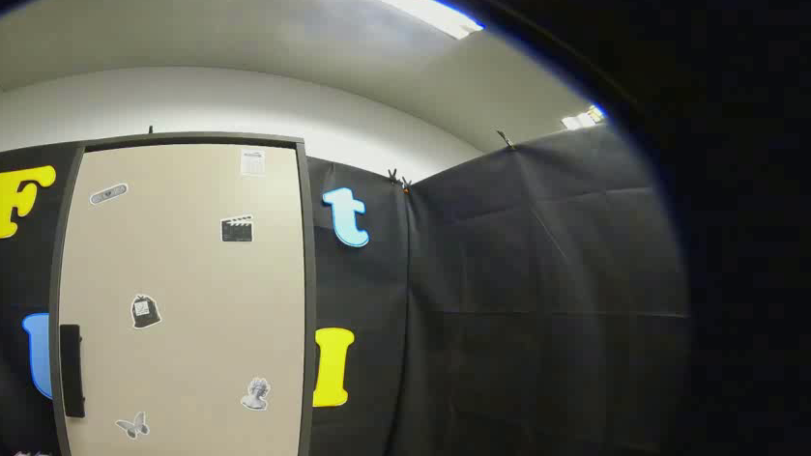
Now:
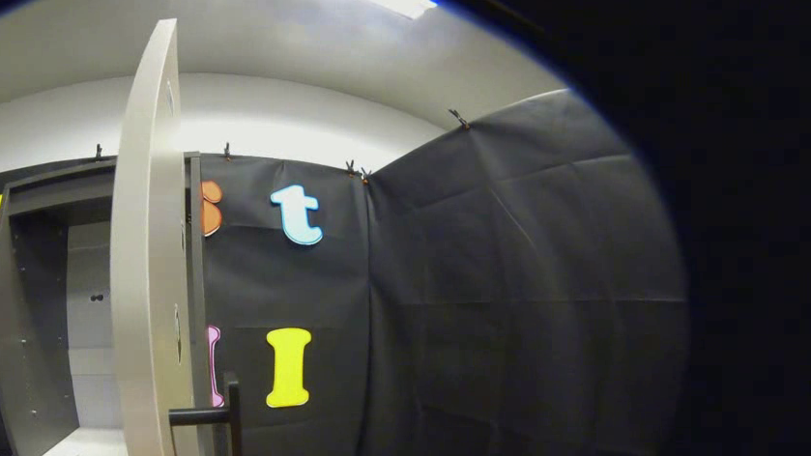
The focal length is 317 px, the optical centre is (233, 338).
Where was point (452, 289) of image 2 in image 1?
[487, 298]
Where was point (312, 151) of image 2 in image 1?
[357, 156]
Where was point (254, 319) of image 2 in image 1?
hidden
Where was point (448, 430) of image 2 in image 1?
[476, 429]
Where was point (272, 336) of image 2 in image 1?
[319, 335]
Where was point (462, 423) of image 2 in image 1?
[490, 423]
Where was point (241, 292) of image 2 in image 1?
hidden
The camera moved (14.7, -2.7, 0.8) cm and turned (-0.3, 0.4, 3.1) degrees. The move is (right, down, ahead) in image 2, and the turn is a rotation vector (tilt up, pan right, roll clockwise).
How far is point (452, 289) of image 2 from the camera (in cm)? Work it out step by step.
Match in image 1: (487, 298)
Lens distortion: too large to triangulate
Depth by eye: about 73.9 cm
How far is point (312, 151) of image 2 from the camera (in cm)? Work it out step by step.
Match in image 1: (357, 156)
Lens distortion: too large to triangulate
Depth by eye: about 103.1 cm
